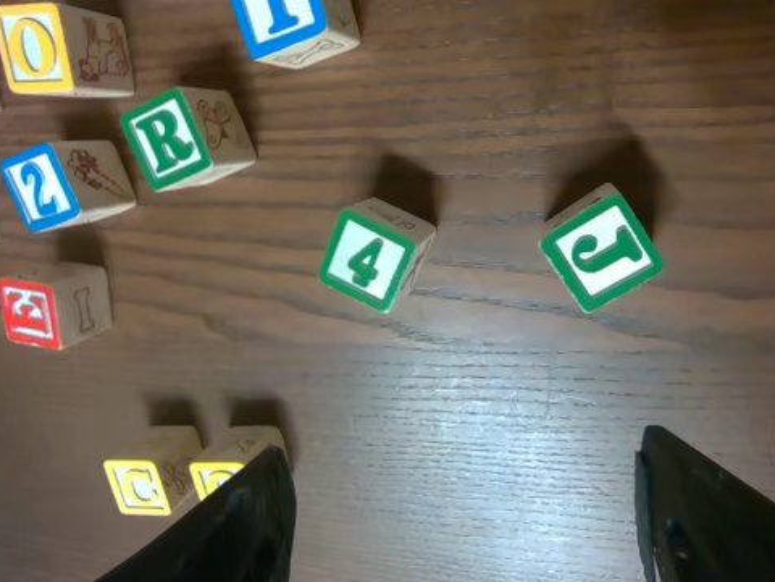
Which way, and how far, should the hand shift sideways to be centered on the yellow block @ (26, 23)? Roughly is fine. Don't use digits. one hundred fifty-four millimetres to the left
Left or right of the claw is the yellow cube @ (246, 442)? left
if the hand moves 80 millimetres straight ahead, does it still fall short of the yellow cube @ (246, 442) yes
